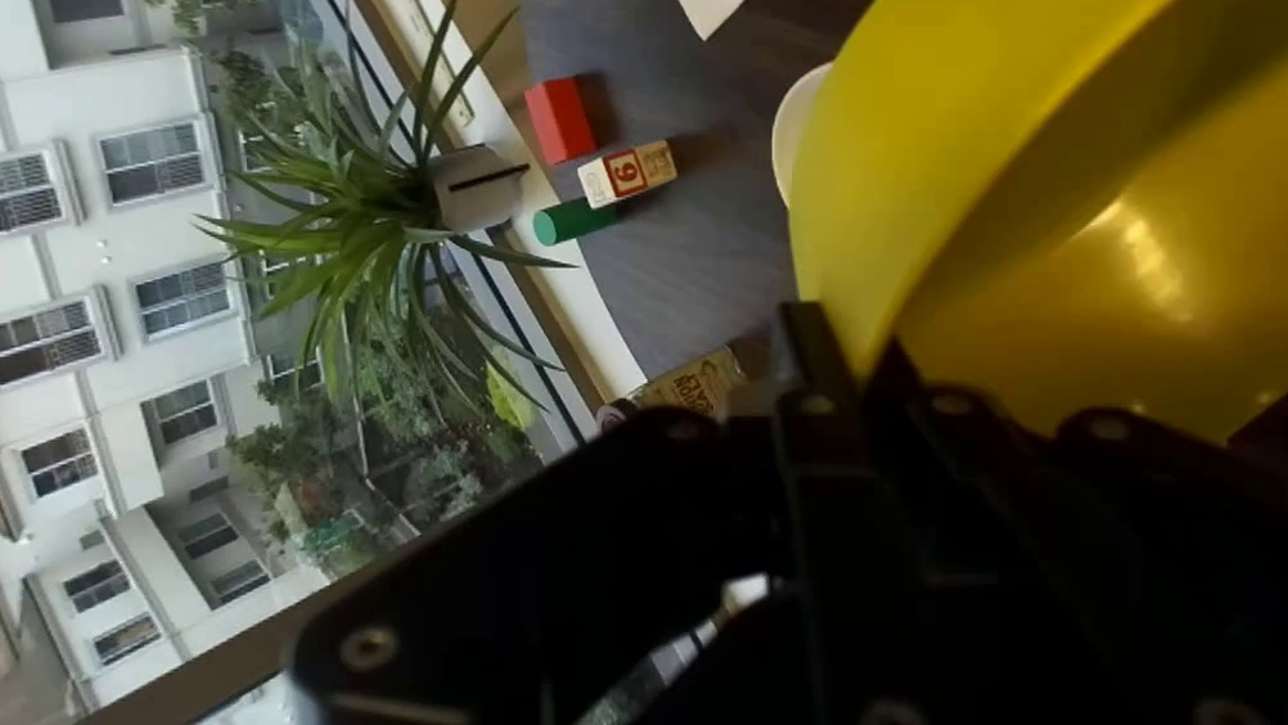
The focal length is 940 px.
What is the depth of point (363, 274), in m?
1.030
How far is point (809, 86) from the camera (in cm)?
41.7
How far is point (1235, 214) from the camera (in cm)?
22.0
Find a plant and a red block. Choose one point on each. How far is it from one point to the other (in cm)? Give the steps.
Plant: pixel (359, 241), depth ≈ 100.7 cm
Red block: pixel (553, 97), depth ≈ 70.1 cm
Offset in the image plane ≈ 26.0 cm
Depth offset = 100.7 - 70.1 = 30.6 cm
Total distance = √(offset in the image plane² + depth offset²) = √(26.0² + 30.6²) = 40.2 cm
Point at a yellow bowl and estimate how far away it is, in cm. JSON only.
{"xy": [1130, 187], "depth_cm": 23.2}
